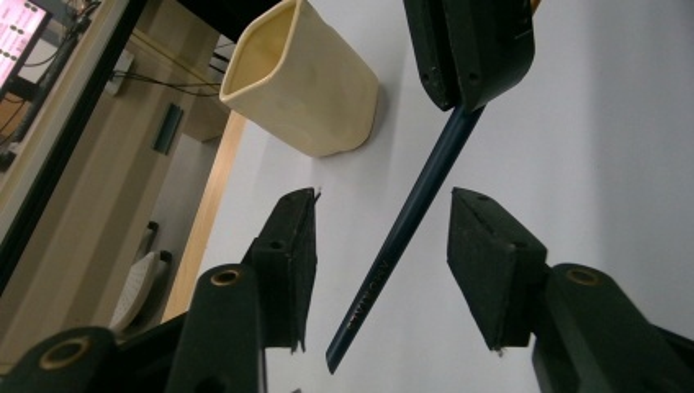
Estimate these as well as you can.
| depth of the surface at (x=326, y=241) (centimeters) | 30.4 |
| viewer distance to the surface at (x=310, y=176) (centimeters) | 35.1 |
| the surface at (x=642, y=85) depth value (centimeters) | 19.5 |
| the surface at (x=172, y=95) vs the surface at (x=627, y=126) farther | surface at (x=172, y=95) |
